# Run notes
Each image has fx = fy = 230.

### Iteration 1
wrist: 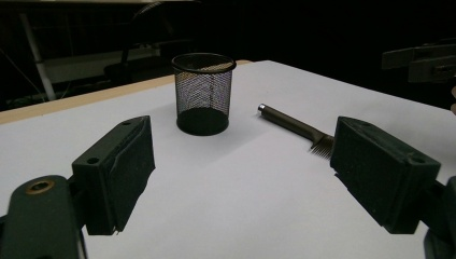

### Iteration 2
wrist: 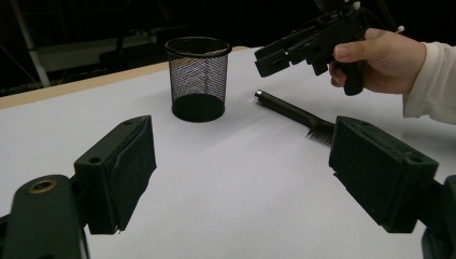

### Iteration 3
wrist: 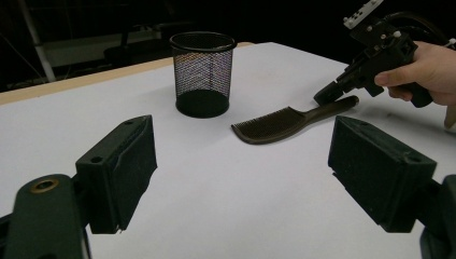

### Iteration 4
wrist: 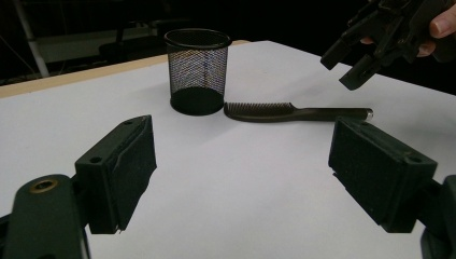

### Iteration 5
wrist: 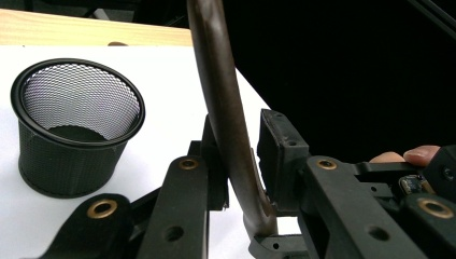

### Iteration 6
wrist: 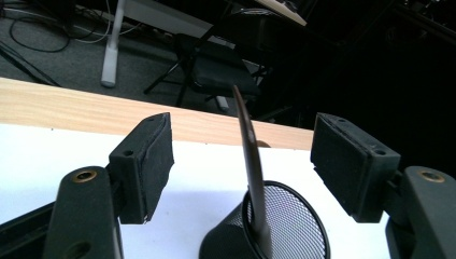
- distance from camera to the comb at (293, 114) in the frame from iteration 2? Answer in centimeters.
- 35.5 centimetres.
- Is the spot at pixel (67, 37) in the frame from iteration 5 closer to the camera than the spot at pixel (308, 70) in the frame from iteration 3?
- Yes.
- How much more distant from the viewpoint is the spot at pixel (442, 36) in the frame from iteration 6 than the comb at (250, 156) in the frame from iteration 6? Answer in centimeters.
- 81.5 centimetres.
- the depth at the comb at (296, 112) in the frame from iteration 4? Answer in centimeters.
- 34.4 centimetres.
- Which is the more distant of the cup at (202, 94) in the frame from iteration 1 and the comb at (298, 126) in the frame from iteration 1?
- The comb.
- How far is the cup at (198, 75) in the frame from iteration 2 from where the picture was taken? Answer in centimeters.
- 29.9 centimetres.
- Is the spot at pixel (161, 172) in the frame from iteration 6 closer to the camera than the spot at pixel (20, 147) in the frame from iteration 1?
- Yes.
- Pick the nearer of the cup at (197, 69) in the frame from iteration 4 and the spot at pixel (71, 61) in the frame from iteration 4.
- The cup at (197, 69) in the frame from iteration 4.
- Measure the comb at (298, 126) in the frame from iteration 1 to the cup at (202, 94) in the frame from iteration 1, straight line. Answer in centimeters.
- 15.5 centimetres.
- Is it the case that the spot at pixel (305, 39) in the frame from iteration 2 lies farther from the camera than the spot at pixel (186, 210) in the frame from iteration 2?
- Yes.
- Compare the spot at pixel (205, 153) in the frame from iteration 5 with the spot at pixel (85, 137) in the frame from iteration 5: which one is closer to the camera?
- The spot at pixel (205, 153) in the frame from iteration 5.
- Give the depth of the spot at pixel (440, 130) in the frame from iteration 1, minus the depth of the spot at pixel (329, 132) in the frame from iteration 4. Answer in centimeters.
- 8.3 centimetres.
